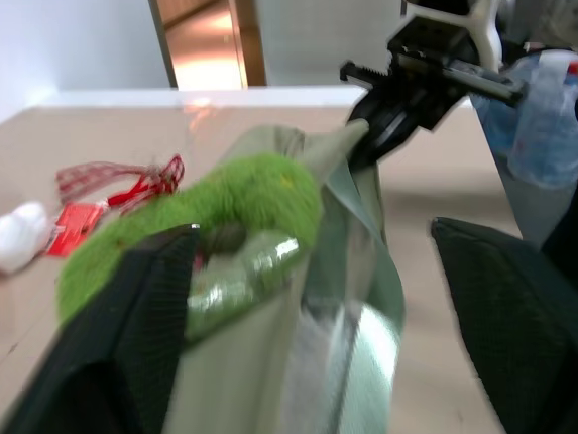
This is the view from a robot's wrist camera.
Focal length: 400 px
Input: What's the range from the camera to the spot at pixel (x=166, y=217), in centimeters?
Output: The distance from the camera to the spot at pixel (x=166, y=217) is 16.5 cm.
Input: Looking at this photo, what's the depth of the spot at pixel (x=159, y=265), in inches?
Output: The distance between the lens and the spot at pixel (x=159, y=265) is 3.0 in.
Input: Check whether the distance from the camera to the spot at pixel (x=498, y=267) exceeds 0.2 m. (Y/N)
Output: N
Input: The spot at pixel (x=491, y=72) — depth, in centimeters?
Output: Along the camera's viewing axis, the spot at pixel (x=491, y=72) is 21.3 cm out.
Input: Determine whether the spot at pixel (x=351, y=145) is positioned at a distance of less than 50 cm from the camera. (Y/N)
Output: Y
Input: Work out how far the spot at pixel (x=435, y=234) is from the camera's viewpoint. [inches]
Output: In camera coordinates, the spot at pixel (x=435, y=234) has a depth of 4.0 in.
